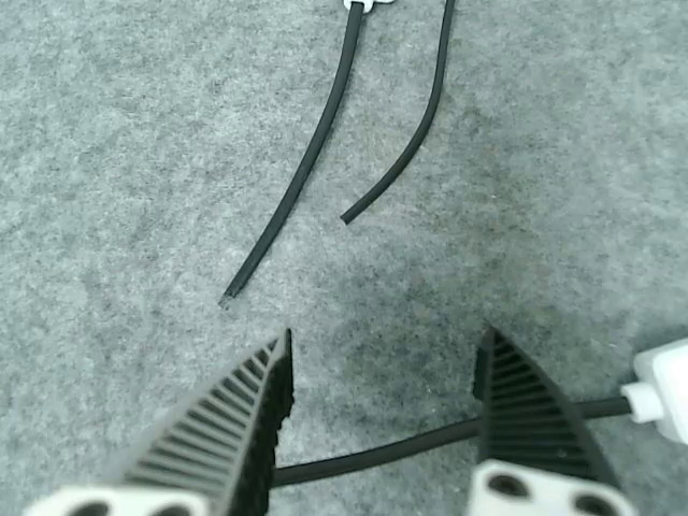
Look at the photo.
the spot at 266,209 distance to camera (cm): 16
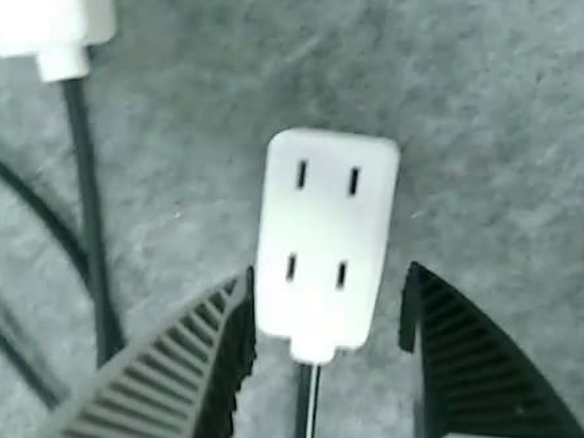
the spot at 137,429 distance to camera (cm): 9
